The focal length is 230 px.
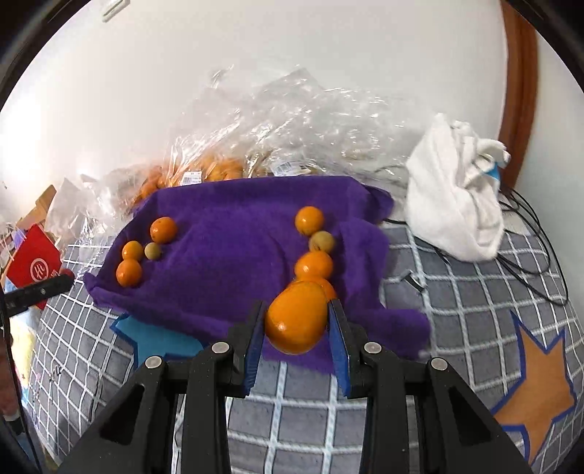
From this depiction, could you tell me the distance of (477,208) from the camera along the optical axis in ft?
0.562

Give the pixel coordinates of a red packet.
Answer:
(35, 264)

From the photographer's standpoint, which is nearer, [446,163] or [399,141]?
[446,163]

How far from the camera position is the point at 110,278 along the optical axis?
0.751 feet

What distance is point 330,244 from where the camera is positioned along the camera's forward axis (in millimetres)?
216

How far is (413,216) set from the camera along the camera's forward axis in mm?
222

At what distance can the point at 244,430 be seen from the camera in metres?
0.132

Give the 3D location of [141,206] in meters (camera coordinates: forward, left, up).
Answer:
(0.302, 0.255, 0.068)

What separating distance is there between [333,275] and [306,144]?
211mm

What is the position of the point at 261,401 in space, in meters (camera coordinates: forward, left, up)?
(0.149, 0.028, -0.124)

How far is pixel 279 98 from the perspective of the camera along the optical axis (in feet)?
1.037

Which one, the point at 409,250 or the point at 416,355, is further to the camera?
the point at 409,250

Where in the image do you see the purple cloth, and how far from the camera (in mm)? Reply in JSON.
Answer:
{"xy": [234, 255], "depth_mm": 250}

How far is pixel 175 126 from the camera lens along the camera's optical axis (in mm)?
335

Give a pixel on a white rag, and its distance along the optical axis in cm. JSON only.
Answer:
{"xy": [453, 204], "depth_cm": 17.8}

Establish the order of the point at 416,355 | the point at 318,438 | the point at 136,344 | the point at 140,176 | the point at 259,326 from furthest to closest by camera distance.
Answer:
the point at 140,176, the point at 136,344, the point at 416,355, the point at 318,438, the point at 259,326

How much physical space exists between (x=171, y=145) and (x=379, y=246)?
0.408 metres

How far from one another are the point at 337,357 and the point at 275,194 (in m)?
0.244

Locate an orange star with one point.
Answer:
(537,390)

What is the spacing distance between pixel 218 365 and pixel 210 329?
0.106 meters

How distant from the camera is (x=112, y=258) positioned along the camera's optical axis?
24.1 cm
